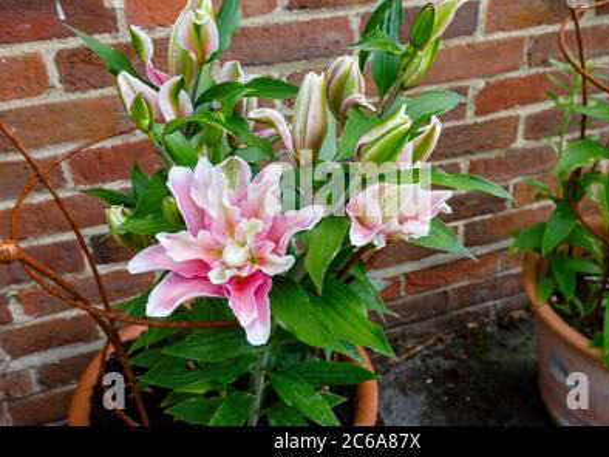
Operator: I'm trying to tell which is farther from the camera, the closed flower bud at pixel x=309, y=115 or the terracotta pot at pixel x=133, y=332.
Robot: The terracotta pot is farther.
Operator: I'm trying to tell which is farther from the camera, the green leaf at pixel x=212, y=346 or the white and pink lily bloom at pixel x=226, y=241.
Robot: The green leaf is farther.
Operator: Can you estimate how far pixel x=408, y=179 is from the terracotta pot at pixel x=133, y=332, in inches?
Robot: It comes to 25.5 in.
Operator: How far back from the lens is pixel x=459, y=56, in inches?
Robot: Maybe 66.1 in.
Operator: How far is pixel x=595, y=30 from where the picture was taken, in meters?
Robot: Somewhere near 1.738 m.
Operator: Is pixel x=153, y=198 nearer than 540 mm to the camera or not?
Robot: No.
